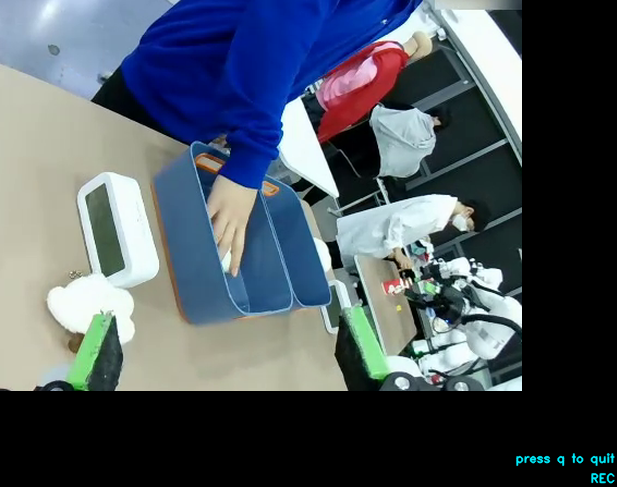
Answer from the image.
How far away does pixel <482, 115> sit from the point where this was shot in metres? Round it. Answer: 4.2 m
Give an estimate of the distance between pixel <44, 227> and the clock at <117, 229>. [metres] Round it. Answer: 0.1 m
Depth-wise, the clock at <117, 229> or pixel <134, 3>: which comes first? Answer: the clock at <117, 229>
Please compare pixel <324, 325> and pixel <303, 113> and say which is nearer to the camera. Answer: pixel <324, 325>
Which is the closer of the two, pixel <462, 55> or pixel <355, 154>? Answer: pixel <355, 154>
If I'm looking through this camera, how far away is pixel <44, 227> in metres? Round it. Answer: 0.4 m
